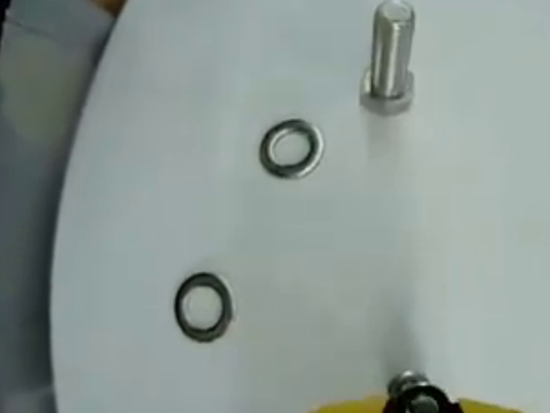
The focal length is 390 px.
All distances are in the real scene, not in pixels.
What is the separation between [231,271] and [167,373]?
6.7cm

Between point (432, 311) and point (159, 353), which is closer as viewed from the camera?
point (432, 311)

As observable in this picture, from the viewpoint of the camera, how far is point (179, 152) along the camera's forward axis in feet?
0.769

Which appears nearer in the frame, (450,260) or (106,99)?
(450,260)

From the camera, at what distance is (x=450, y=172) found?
191mm

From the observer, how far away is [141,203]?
22.9 centimetres

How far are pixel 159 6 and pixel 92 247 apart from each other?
8.02 inches

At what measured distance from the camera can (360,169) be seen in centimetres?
20.3

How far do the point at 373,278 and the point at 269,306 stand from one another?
54 mm

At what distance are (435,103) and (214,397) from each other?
203 mm

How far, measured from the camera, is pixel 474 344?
15.9 cm

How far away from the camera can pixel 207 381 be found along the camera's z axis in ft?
0.608

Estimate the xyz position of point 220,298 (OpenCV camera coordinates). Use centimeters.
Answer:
(-3.0, 4.6, 19.7)

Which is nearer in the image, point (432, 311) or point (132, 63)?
point (432, 311)

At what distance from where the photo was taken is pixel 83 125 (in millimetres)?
268

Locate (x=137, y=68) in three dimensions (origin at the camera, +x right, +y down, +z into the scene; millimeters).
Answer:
(-111, -102, 273)

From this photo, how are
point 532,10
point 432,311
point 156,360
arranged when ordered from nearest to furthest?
1. point 432,311
2. point 156,360
3. point 532,10

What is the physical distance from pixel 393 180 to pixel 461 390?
0.373ft

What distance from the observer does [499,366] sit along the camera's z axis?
15.2cm

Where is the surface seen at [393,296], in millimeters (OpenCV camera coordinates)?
(56, 44, 177)

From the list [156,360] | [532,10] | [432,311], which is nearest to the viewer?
[432,311]

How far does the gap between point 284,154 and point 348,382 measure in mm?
124

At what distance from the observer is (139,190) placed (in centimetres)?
23.2
